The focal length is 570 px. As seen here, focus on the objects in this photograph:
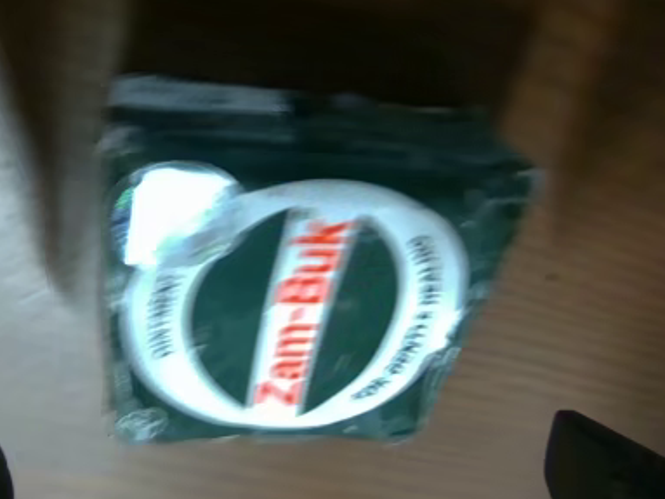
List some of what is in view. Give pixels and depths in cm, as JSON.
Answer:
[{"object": "packet", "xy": [294, 313], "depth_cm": 8.7}]

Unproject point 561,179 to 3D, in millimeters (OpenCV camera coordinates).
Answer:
(45, -14, 118)

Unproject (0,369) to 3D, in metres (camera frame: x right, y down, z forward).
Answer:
(-0.071, 0.026, 0.112)

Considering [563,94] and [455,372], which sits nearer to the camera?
[563,94]

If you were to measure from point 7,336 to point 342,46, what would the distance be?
0.09m

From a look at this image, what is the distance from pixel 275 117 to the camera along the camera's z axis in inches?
3.14

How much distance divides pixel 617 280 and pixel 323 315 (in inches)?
3.39

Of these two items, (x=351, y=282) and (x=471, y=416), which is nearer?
(x=351, y=282)

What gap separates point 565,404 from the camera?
0.17 m

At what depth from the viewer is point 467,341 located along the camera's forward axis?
142 mm

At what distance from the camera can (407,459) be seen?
16.8cm

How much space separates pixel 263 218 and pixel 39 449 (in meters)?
0.10

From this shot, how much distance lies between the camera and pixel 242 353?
0.09m

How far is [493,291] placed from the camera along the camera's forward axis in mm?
133

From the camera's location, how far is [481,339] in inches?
5.63

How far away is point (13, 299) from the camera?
0.336 feet

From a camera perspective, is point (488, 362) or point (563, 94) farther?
point (488, 362)

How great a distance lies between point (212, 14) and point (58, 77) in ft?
0.08
